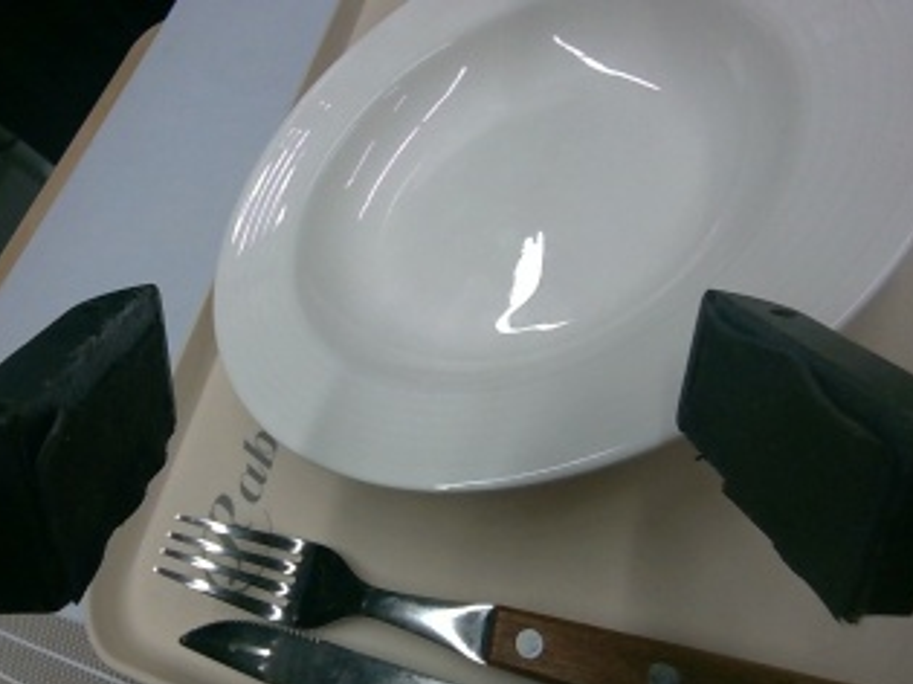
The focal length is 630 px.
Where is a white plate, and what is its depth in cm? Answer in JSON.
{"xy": [552, 166], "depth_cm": 21.7}
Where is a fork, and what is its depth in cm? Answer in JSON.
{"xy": [273, 572], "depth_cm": 19.1}
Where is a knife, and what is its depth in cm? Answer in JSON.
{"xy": [299, 662], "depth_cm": 17.0}
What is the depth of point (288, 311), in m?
0.208
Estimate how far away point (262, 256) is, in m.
0.226
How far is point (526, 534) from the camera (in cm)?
15.9
